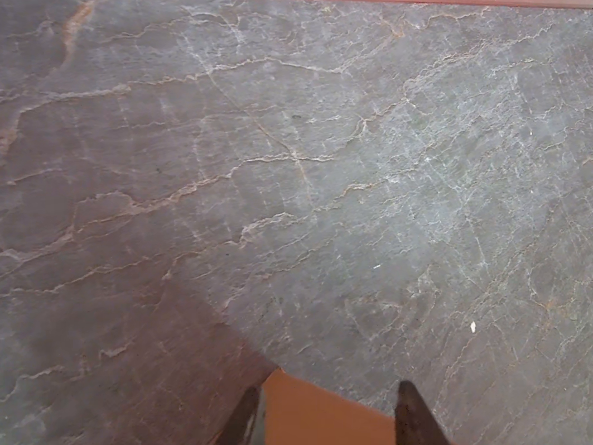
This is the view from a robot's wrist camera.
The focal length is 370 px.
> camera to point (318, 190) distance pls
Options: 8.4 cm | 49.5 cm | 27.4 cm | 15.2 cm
27.4 cm
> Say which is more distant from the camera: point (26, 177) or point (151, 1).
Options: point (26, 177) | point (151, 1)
point (151, 1)
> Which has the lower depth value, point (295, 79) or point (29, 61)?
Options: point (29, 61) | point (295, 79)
point (29, 61)
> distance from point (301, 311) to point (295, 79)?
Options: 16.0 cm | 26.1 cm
16.0 cm
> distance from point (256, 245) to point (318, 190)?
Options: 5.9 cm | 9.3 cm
5.9 cm
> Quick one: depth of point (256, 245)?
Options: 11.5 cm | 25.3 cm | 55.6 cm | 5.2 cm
25.3 cm
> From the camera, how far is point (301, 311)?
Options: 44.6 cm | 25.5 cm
25.5 cm
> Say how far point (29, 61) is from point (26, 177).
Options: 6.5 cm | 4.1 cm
6.5 cm
